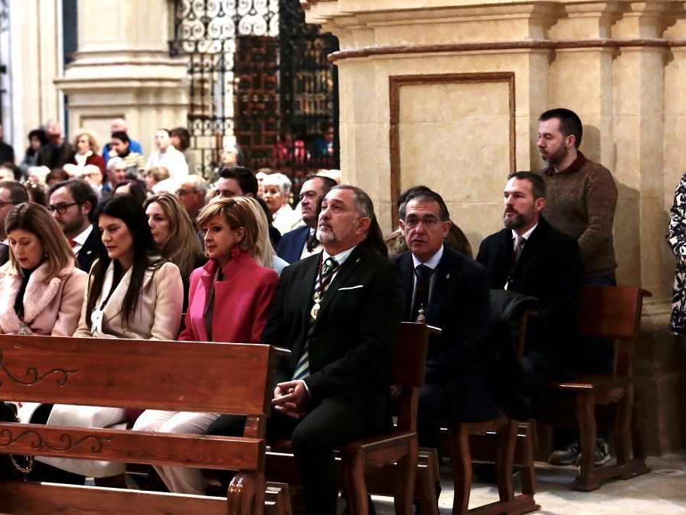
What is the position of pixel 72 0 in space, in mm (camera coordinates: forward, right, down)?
(27151, -3516, -3340)

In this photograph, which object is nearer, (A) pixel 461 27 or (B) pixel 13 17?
(A) pixel 461 27

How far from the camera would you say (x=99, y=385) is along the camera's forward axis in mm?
7415

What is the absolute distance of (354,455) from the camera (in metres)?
7.85

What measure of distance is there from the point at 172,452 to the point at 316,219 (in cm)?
389

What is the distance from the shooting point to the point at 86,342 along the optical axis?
7.47 m

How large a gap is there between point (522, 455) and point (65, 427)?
2880mm

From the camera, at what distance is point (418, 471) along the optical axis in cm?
858

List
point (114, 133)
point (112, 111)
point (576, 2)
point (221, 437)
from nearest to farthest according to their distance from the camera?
point (221, 437) → point (576, 2) → point (114, 133) → point (112, 111)

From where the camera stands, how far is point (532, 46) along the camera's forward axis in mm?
10795

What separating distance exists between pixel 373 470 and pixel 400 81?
10.2ft

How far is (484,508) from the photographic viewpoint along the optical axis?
916 centimetres

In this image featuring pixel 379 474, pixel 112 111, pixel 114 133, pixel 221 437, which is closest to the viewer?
pixel 221 437

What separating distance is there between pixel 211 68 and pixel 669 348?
14223mm

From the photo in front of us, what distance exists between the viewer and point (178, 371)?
7241 millimetres

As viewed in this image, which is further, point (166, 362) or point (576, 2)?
point (576, 2)

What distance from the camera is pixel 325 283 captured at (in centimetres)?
850

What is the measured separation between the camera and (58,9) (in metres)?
27.8

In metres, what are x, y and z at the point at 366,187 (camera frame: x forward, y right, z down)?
(11.53, 0.13, -0.39)

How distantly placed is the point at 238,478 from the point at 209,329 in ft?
6.74

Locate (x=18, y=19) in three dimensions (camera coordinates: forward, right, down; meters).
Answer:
(28.31, -4.40, -3.22)

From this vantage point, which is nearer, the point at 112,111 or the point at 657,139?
the point at 657,139

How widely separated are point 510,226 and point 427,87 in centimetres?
134
